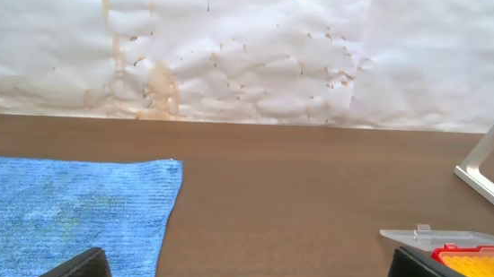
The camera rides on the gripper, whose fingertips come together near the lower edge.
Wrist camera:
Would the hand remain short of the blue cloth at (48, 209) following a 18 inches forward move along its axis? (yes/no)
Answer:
No
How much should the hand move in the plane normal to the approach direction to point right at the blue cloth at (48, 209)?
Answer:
9.9 inches left and 5.5 inches down
